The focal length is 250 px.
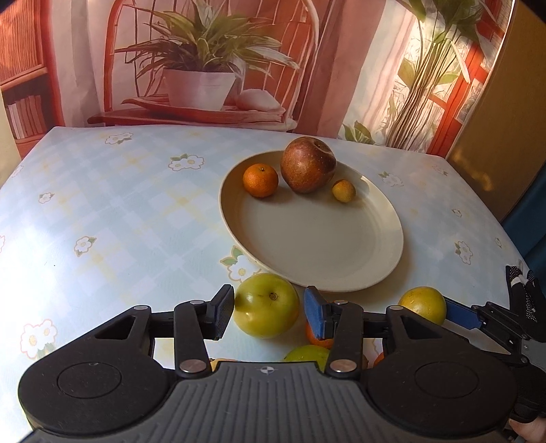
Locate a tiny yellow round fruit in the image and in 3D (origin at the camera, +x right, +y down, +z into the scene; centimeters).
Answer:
(344, 191), at (8.8, -4.4, 28.4)

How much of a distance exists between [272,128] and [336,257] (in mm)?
373

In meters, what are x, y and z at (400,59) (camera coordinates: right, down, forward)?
(0.291, -0.375, 0.411)

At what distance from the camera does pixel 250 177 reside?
0.259 m

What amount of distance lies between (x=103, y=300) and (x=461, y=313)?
31.0 centimetres

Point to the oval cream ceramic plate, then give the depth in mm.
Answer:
[317,259], 236 mm

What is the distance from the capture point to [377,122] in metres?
0.543

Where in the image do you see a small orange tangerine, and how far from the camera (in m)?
(260, 180), 0.258 m

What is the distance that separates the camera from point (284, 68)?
418 millimetres

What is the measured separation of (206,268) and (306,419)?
0.598 feet

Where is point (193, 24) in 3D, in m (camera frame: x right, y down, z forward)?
(-0.130, -0.359, 0.325)

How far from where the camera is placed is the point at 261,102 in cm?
46.8

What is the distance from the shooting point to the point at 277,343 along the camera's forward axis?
18.1cm

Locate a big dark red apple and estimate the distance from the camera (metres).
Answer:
[308, 165], 0.258 metres

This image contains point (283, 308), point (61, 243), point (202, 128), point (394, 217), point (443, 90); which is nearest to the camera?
point (283, 308)

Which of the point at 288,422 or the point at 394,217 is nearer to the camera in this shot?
the point at 288,422

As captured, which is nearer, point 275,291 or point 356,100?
point 275,291

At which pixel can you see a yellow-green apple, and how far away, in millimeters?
(267, 310), 156 millimeters

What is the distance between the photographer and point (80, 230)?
21.0 cm

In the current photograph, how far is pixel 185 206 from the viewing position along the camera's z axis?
256 mm

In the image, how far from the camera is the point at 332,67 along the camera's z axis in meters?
0.428

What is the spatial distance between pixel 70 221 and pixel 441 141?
33.05 inches
